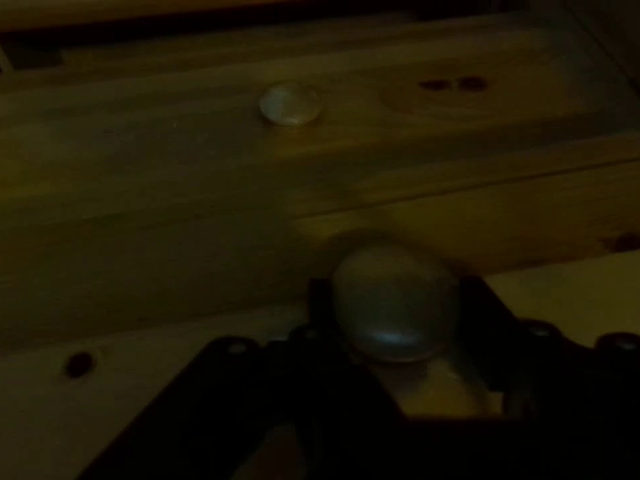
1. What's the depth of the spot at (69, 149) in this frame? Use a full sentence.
In this image, the depth of the spot at (69, 149) is roughly 33.9 centimetres.
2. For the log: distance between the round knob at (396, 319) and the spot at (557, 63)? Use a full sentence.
The distance separating the round knob at (396, 319) and the spot at (557, 63) is roughly 35.1 centimetres.
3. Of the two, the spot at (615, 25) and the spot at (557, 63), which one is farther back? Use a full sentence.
Of the spot at (615, 25) and the spot at (557, 63), the one with the larger depth is the spot at (615, 25).
